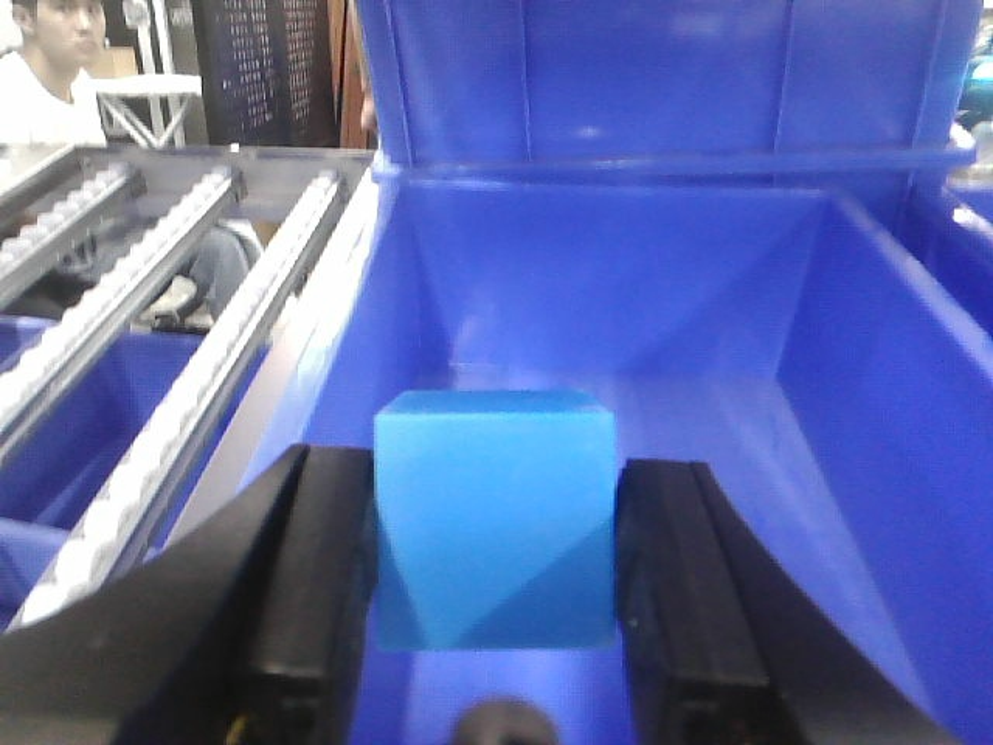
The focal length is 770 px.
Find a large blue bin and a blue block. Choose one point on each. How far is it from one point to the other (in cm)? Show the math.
Large blue bin: at (869, 390), depth ≈ 48.8 cm
Blue block: at (494, 520), depth ≈ 11.0 cm
Difference in the image plane ≈ 24.7 cm
Depth difference = 48.8 − 11.0 = 37.8 cm
Straight-line distance = √(difference in the image plane² + depth difference²) = √(24.7² + 37.8²) = 45.2 cm
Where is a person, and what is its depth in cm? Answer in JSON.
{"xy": [56, 70], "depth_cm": 175.1}
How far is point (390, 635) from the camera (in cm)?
11.7
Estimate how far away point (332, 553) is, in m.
0.093
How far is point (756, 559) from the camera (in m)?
0.091
